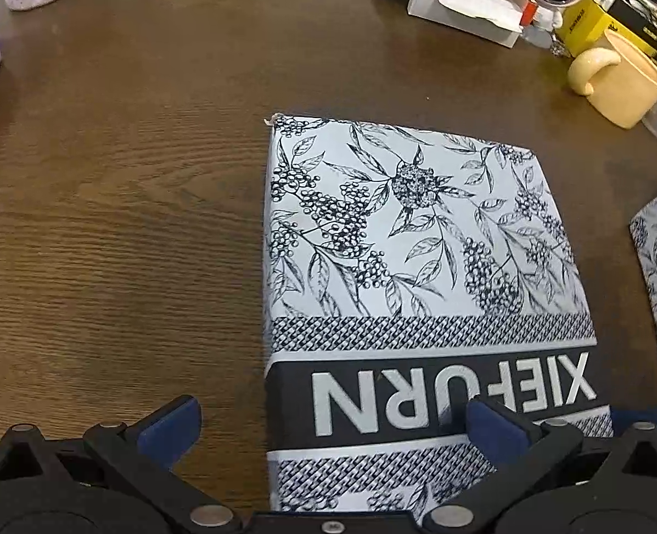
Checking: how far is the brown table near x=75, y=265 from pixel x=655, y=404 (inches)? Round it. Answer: 14 inches
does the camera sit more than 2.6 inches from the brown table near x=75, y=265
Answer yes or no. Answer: yes
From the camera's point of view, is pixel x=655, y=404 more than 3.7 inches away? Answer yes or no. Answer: yes
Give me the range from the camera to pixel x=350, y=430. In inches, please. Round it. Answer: 5 inches
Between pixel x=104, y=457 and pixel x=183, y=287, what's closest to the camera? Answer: pixel x=104, y=457
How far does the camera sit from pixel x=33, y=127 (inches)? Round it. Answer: 8 inches
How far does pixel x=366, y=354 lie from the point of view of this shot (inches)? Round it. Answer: 6 inches
